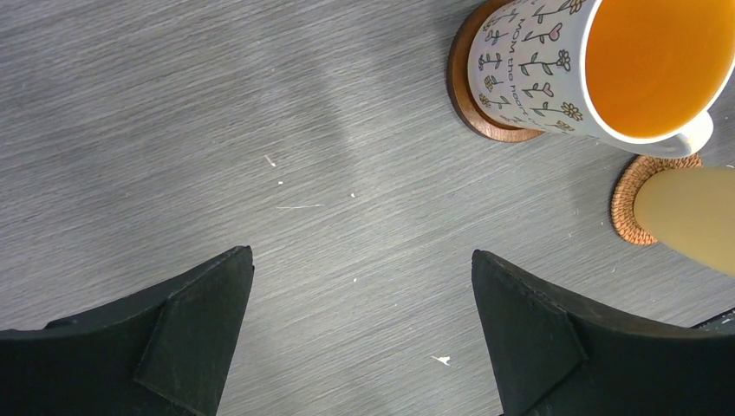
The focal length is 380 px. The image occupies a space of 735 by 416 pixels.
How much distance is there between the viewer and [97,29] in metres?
0.23

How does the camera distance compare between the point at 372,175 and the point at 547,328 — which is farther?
the point at 372,175

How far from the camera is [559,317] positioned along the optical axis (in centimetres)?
8.2

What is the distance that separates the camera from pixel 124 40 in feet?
0.77

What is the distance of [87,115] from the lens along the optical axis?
0.795 feet

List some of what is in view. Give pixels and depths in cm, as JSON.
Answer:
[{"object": "white patterned cup", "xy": [607, 61], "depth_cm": 23.2}]

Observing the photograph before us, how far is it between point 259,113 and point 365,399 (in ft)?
0.90

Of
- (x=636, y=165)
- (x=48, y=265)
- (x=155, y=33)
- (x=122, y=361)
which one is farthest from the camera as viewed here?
(x=636, y=165)

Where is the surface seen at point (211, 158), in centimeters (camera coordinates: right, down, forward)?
(-11.1, -3.7, 26.5)

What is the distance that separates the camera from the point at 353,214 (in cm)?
29.9

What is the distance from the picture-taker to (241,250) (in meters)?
0.14

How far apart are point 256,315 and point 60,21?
0.24 metres

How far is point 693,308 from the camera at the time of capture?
41.0 cm

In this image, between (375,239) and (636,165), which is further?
(636,165)

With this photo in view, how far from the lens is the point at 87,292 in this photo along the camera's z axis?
0.28 meters

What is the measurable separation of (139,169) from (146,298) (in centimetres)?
20.3

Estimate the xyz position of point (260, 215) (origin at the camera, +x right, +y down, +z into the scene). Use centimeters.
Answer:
(-8.1, 0.4, 28.4)

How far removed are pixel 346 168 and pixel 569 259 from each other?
0.23m
